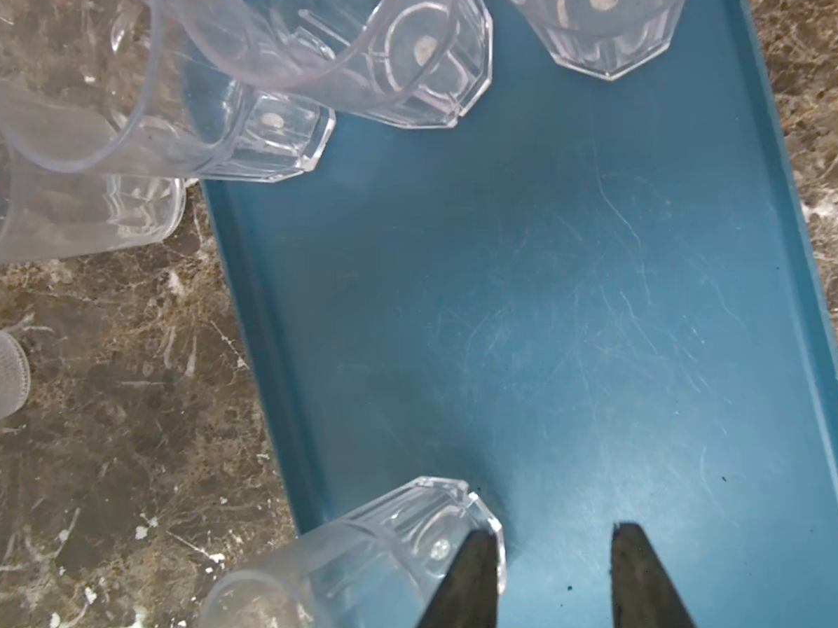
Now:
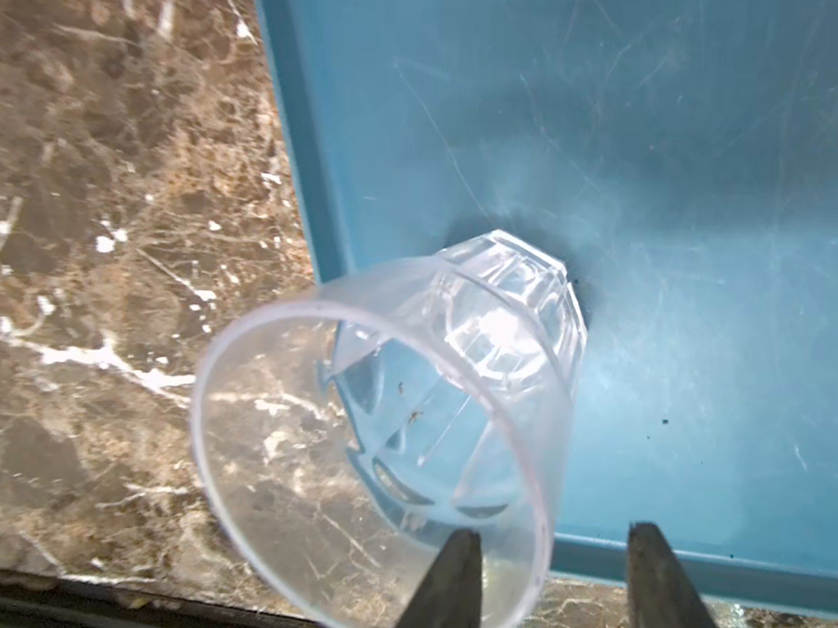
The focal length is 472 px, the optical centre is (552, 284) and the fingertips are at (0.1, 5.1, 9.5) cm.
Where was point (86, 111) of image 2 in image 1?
[134, 435]
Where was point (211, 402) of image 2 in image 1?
out of view
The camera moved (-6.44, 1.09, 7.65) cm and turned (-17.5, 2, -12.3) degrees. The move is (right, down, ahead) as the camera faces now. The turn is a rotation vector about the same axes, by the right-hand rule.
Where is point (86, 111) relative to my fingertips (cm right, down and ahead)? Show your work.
In image 1: (134, 435)
Lens distortion: small, but non-square pixels can throw off triangulation
Depth ≈ 20.3 cm
Right of the camera ≈ -20.1 cm
Down from the camera ≈ -7.0 cm
From the fingertips = (right, down, depth) - fingertips = (-20.1, -7.0, 20.3) - (0.1, 5.1, 9.5) = (-20.2, -12.1, 10.8) cm
Would the fingertips close on that exact spot? no
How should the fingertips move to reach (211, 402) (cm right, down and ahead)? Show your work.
In image 1: out of view, so can't triangulate
Depth ≈ 10.5 cm
Right of the camera = (x - centre x) × depth / focal length = (211 - 552) × 10.5 / 472 = -7.6 cm
Down from the camera = (y - centre y) × depth / focal length = (402 - 284) × 10.5 / 472 = 2.6 cm
From the fingertips = (right, down, depth) - fingertips = (-7.6, 2.6, 10.5) - (0.1, 5.1, 9.5) = (-7.7, -2.5, 1.0) cm
Would the fingertips close on that exact spot? no
